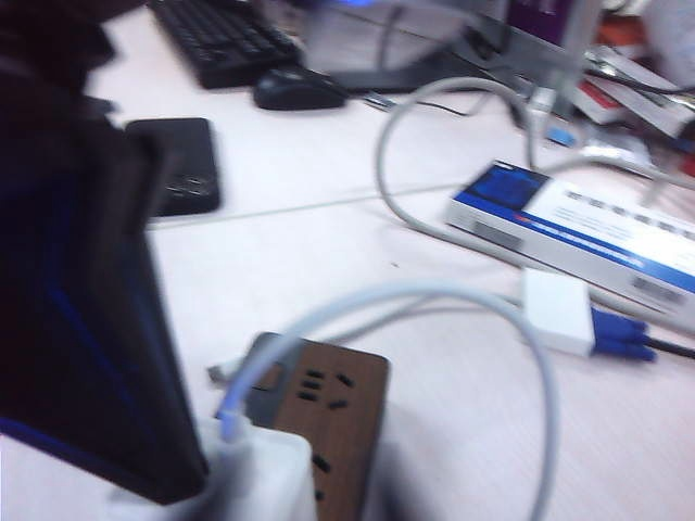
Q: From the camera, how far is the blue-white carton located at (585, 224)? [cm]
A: Roughly 37.5 cm.
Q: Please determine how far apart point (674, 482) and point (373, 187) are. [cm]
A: roughly 30.4 cm
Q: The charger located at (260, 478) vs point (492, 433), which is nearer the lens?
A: The charger located at (260, 478) is the nearer one.
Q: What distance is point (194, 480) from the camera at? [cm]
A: About 12.0 cm.
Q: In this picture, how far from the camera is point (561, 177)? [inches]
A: I'd say 19.2 in.
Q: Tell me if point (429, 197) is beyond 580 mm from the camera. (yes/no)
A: no
